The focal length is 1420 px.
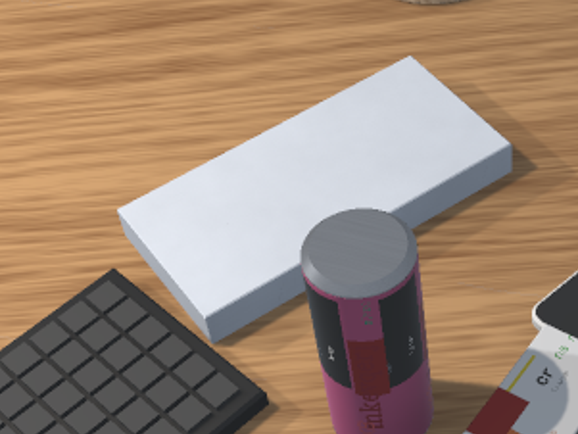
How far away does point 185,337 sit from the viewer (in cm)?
77.0

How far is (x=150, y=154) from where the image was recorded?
88.9 centimetres

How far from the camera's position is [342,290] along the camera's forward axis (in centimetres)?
62.3

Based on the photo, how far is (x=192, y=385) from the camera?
74.3 centimetres

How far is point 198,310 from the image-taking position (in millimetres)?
768

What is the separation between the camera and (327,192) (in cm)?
81.4

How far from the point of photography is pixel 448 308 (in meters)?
0.776

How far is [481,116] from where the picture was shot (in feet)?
2.869
